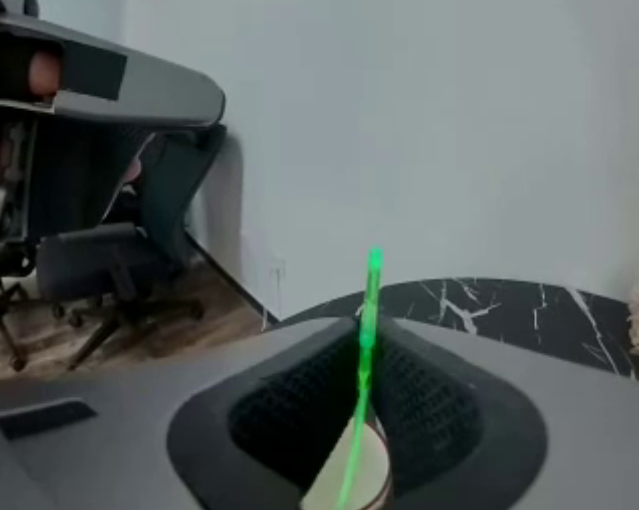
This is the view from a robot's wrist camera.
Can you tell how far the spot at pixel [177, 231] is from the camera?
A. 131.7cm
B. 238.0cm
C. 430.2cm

A

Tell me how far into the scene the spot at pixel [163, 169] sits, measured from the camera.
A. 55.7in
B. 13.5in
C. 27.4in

A

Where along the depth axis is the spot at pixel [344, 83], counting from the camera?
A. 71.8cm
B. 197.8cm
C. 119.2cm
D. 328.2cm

A

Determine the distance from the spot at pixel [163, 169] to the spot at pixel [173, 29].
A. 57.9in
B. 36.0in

B

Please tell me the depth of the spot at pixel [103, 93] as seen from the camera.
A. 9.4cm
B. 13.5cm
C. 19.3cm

A

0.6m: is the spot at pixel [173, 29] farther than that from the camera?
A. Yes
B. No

A

